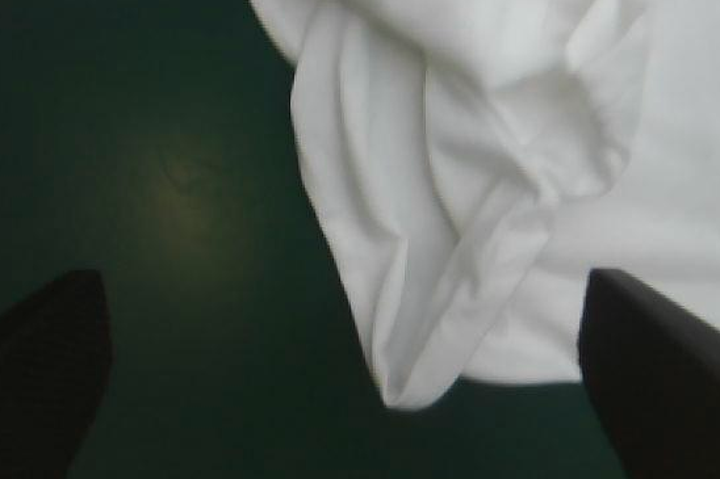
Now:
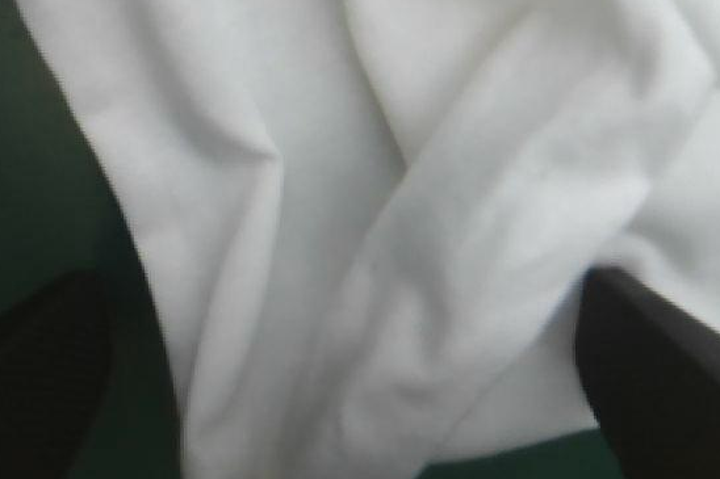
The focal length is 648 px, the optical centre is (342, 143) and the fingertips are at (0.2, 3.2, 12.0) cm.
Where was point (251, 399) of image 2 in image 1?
[401, 342]
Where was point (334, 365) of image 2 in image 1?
[436, 312]
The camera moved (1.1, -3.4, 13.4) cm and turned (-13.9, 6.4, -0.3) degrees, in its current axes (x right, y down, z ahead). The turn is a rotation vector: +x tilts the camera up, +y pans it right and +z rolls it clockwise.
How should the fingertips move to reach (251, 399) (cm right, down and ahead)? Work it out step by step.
In image 1: (401, 342)
Lens distortion: small
Corrected for the turn = (401, 342) rotated by (13.9, -6.4, 0.3) degrees = (327, 178)
Shift in y = 178 - 399 = -221 px
Pixels from centre = 178 - 143 = 35 px
Depth = (focal length · move down - pixels from centre · move ahead) / shift = (648 · (-3.4) - 35 · 13.4) / (-221) = (-2203.2 - 469) / (-221) = -2672.2 / (-221) = 12.1 cm
Right of the camera = (x - centre x) · depth / focal length = (251 - 342) · 12.1 / 648 = -1.7 cm
Down from the camera = (y - centre y) · depth / focal length = (399 - 143) · 12.1 / 648 = 4.8 cm
Offset = (right, down, depth) - fingertips = (-1.7, 4.8, 12.1) - (0.2, 3.2, 12.0) = (-1.9, 1.6, 0.1) cm
Between the fingers? maybe
